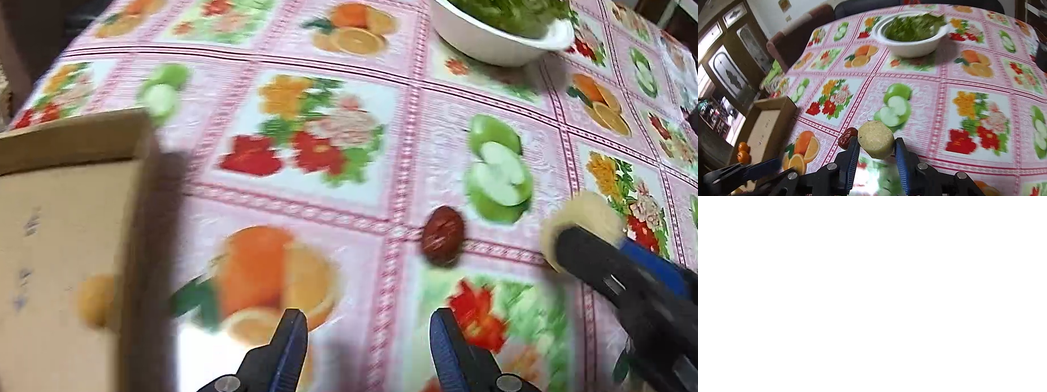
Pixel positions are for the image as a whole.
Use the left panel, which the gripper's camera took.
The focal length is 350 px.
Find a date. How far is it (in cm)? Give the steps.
Position in the image: (442, 233)
Opposite edges: (421, 232), (466, 242)
Span in pixels = √((466 - 421)² + (242 - 232)²) = 46 px
True span ≈ 2.3 cm
Distance from the camera = focal length × true span / span in pixels = 350 × 2.3 / 46 = 17.5 cm
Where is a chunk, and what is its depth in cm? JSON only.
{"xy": [583, 210], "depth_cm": 13.3}
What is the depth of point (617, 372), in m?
0.16
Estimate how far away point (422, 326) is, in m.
0.16
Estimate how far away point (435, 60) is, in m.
0.26
